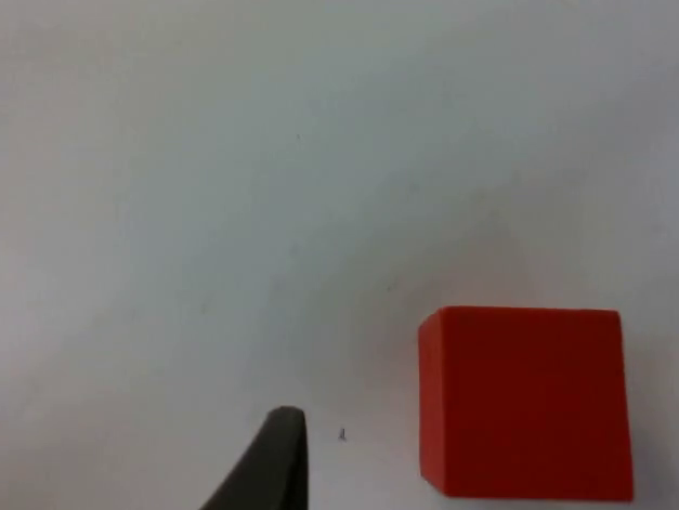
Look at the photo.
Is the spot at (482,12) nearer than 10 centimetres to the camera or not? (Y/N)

N

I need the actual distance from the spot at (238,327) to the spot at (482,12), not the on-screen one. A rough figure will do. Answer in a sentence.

It's about 15 centimetres.

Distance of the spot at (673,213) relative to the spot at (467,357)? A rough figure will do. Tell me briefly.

11 centimetres or so.

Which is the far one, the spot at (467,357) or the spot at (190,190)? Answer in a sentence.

The farther one is the spot at (190,190).

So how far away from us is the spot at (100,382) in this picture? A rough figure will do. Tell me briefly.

Somewhere near 22 centimetres.

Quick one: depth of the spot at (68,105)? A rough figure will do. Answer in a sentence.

The camera is 24 centimetres from the spot at (68,105).

